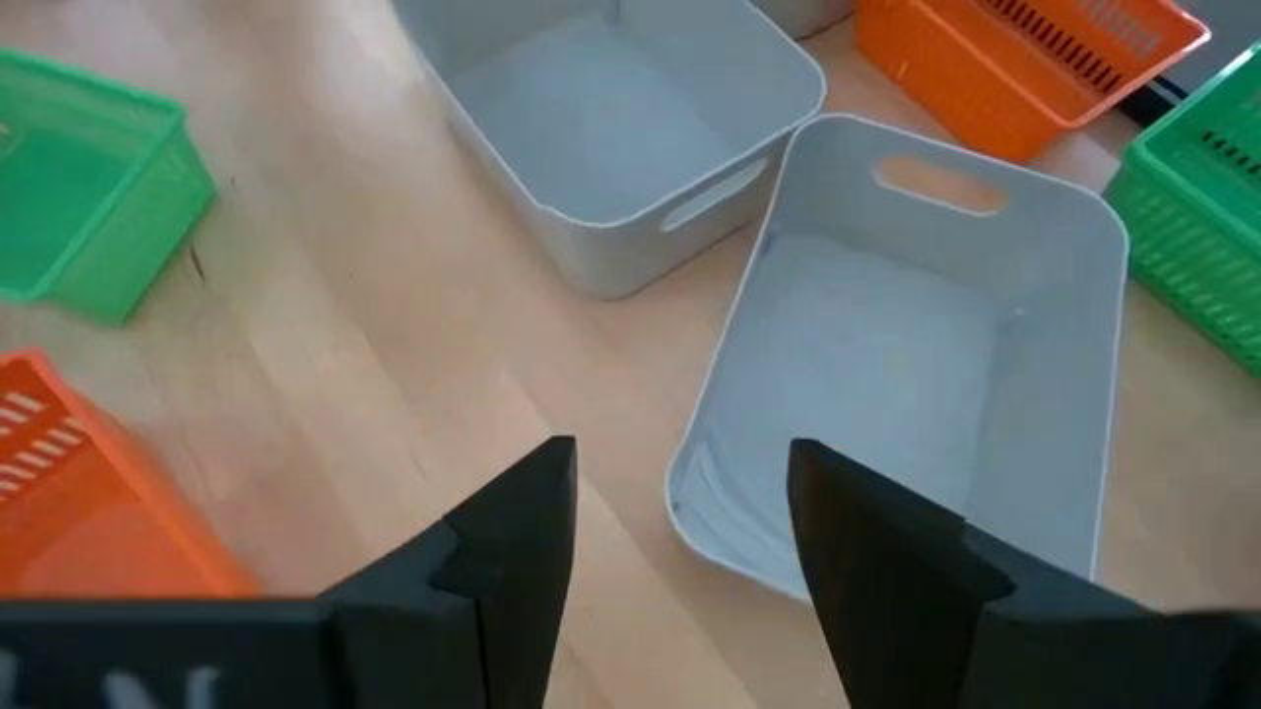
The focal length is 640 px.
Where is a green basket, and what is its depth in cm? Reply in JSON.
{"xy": [71, 127], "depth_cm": 33.6}
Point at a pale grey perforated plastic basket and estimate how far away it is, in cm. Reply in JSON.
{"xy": [917, 351], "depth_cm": 31.6}
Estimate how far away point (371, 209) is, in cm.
34.7
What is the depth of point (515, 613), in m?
0.07
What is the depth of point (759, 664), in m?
0.26
